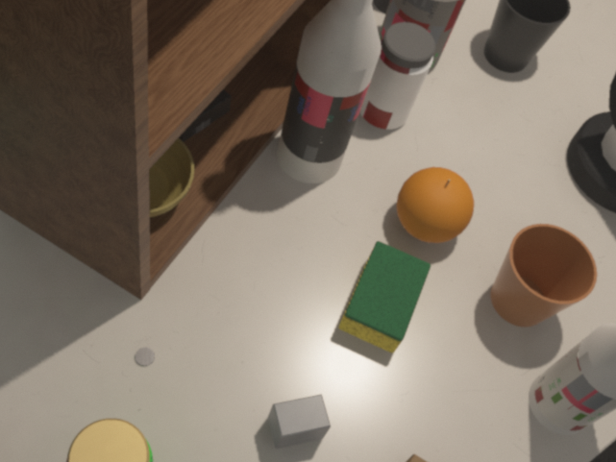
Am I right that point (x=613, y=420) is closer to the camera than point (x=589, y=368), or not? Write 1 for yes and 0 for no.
0
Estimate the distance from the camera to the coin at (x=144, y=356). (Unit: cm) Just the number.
73.9
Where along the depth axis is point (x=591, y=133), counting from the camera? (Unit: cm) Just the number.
94.1
